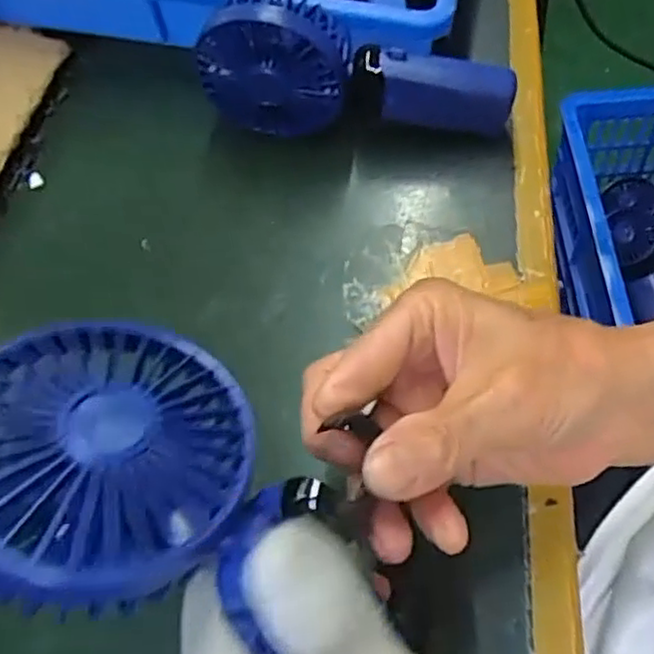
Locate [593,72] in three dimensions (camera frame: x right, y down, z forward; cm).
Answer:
(56.9, -54.2, 135.2)

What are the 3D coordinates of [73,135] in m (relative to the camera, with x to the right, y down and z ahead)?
(-0.163, -0.125, 0.447)

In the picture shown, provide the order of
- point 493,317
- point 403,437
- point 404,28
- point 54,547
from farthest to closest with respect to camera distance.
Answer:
1. point 404,28
2. point 493,317
3. point 403,437
4. point 54,547

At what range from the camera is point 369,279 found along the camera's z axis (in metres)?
0.37

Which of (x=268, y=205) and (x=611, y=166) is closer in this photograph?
(x=268, y=205)

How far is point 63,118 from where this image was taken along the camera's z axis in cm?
45.1

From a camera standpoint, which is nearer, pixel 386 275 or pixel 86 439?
pixel 86 439

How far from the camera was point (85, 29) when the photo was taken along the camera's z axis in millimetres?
452

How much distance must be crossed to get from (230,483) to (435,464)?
0.06m

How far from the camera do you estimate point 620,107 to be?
0.81 meters

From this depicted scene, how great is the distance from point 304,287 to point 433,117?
0.417 ft

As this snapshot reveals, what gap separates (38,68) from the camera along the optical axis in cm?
45.1

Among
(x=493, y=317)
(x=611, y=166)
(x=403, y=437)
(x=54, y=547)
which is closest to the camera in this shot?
(x=54, y=547)

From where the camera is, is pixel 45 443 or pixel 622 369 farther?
pixel 622 369

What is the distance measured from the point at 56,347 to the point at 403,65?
244 millimetres

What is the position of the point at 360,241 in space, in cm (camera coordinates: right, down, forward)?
(2.0, -4.9, 38.4)

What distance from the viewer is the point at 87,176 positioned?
1.424 feet

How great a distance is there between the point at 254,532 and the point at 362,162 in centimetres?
24.8

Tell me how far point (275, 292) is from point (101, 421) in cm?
17.1

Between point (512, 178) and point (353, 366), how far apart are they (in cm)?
20.5

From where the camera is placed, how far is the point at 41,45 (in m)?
0.46

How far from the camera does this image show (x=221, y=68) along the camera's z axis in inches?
14.99

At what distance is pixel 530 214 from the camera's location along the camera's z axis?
37.5 cm
